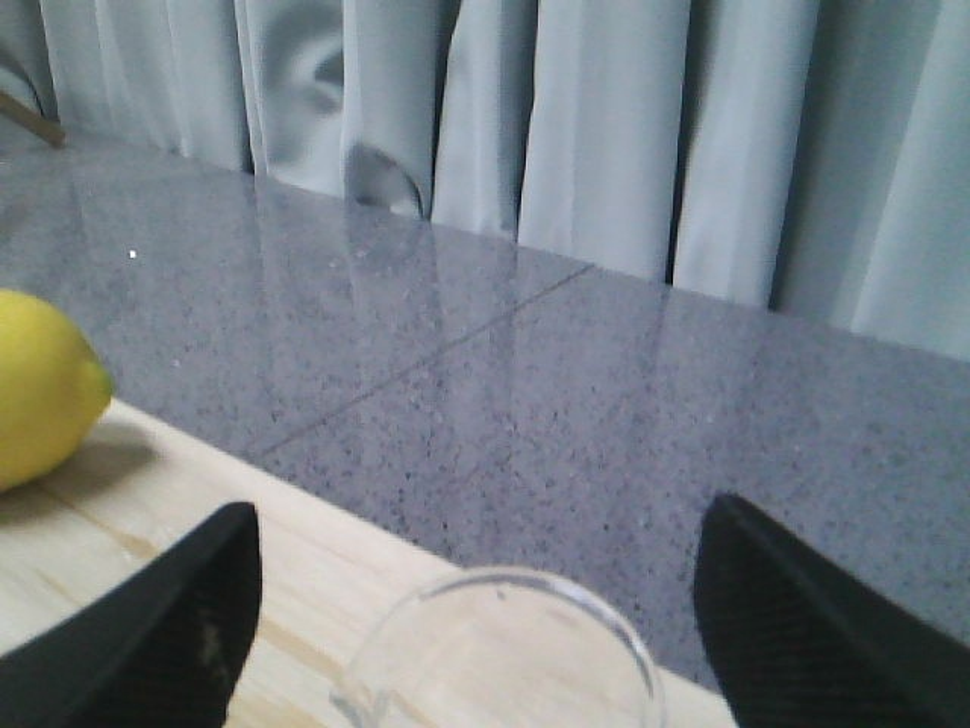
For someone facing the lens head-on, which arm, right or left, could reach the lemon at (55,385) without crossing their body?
Right.
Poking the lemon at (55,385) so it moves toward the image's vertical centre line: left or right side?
Left.
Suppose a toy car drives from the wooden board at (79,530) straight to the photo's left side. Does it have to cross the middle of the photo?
No.
